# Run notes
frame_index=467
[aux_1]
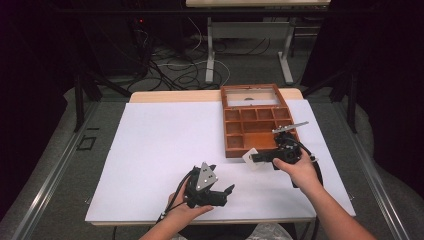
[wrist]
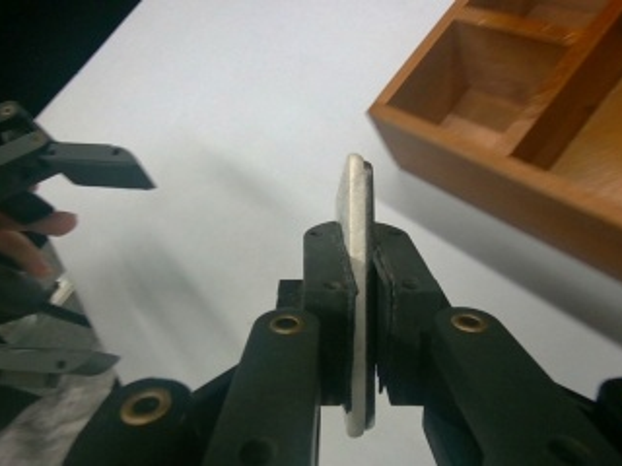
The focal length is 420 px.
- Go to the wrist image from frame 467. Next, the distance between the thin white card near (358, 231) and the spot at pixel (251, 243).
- Looks like 7.1 inches.
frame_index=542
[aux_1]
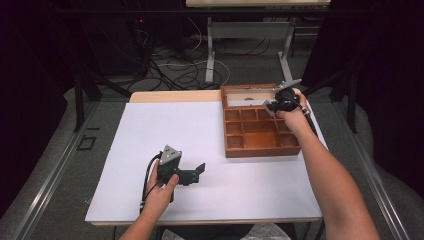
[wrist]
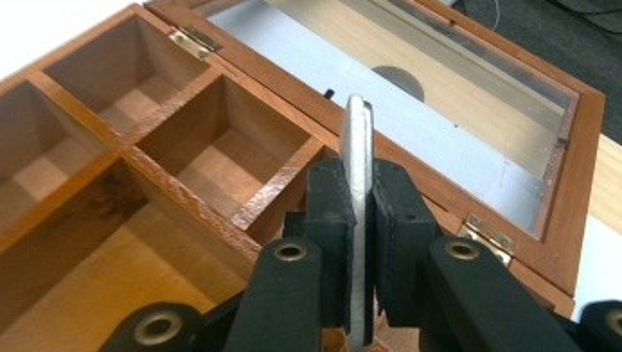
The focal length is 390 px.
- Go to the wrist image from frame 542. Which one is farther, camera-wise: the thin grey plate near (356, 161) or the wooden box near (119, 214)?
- It would be the wooden box.
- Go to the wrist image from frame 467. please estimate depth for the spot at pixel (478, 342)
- 2.5 inches from the camera.
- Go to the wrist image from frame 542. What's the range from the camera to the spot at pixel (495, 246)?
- Maybe 6.7 inches.
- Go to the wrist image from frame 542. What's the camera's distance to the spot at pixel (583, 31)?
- Estimated at 64.5 inches.
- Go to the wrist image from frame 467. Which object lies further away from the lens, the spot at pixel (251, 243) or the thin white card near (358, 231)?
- It would be the spot at pixel (251, 243).
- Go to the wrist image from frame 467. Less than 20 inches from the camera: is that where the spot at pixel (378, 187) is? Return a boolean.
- true
